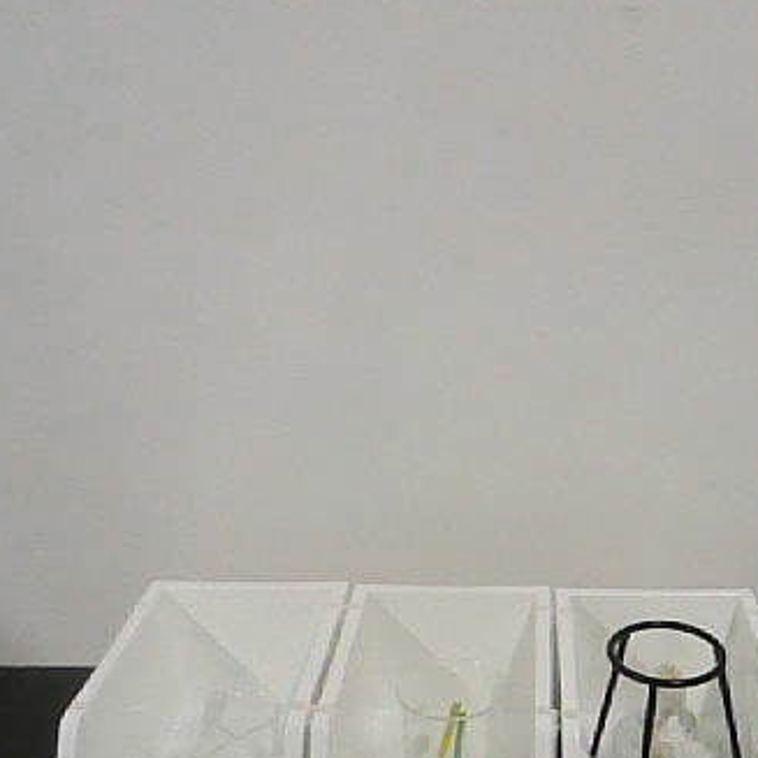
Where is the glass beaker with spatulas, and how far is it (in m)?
(448, 752), 0.817 m
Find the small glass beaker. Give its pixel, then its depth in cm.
(230, 756), 85.9 cm
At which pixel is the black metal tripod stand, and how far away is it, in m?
(712, 675), 0.900 m
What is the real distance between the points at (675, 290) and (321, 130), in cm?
28.2
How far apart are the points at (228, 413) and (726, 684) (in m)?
0.447
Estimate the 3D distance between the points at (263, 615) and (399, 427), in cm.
18.2
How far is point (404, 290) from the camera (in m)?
0.860
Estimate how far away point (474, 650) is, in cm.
90.2
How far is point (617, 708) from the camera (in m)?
0.905
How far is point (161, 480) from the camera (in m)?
0.924
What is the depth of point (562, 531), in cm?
93.9
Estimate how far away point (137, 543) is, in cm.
94.7
